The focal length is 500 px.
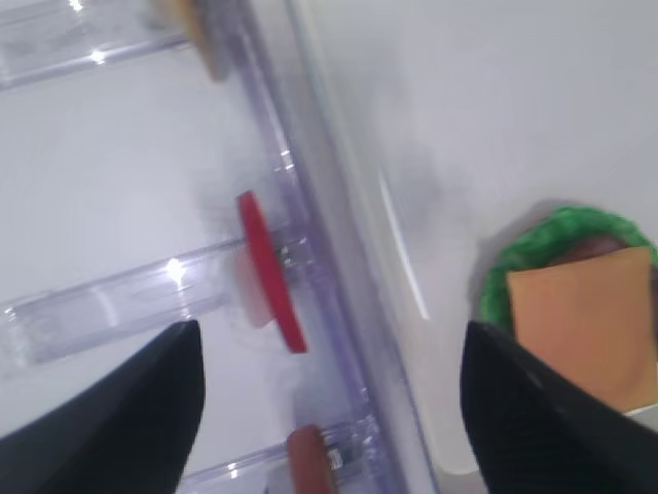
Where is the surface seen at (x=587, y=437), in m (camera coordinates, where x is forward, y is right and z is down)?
(0.071, 0.036, 0.030)

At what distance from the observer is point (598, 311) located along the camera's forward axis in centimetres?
27.0

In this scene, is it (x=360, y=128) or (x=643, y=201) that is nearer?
(x=360, y=128)

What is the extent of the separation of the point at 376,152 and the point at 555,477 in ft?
0.735

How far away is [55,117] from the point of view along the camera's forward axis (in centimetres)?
25.8

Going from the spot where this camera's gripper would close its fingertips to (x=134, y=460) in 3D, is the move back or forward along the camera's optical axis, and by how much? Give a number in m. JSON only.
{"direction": "back", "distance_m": 0.039}

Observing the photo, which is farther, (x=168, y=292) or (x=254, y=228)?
(x=168, y=292)

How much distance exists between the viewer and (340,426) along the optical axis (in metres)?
0.308

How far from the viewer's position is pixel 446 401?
12.44 inches

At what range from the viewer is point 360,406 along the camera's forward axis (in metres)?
0.307

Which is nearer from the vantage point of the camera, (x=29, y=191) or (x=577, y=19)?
(x=29, y=191)

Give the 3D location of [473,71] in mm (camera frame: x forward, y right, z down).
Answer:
(288, 81, -87)

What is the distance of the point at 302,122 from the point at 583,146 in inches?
6.68

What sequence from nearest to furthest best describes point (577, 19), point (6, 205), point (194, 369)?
point (194, 369)
point (6, 205)
point (577, 19)

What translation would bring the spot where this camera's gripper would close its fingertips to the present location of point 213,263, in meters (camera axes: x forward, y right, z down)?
(0.159, -0.066, -0.006)

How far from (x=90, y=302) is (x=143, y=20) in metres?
0.150

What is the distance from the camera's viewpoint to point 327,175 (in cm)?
28.1

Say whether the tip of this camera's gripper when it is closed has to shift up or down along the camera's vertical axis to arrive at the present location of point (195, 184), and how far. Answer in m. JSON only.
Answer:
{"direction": "up", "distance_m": 0.049}

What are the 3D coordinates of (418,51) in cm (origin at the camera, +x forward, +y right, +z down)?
(28.2, 5.0, -9.6)

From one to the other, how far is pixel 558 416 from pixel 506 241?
9.39 inches

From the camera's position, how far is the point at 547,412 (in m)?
0.079

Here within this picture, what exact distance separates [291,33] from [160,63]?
70 mm

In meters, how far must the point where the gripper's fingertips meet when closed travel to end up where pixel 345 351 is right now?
0.187

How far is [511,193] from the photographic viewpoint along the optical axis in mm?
302

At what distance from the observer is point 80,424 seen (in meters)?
0.074

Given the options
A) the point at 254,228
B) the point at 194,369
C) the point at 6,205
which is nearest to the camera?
the point at 194,369

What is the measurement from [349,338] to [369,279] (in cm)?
3.8
